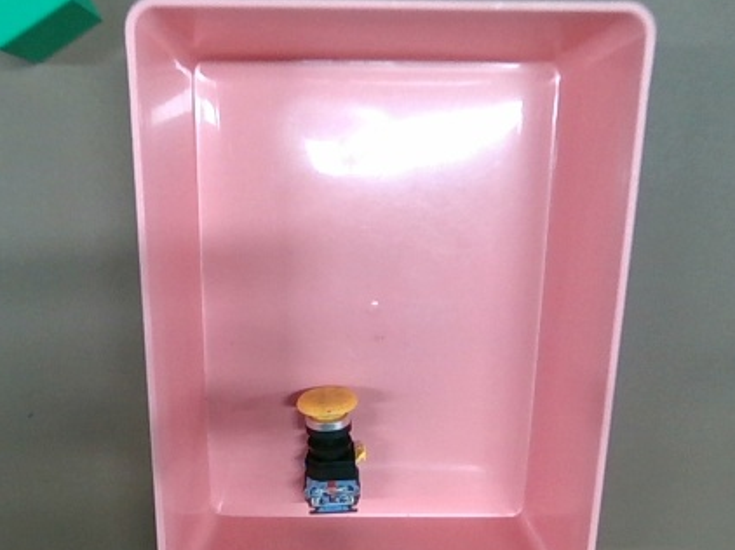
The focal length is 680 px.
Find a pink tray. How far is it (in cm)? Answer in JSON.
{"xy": [385, 188], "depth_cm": 41.8}
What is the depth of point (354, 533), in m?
0.458
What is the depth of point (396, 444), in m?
0.463
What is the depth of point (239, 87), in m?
0.402
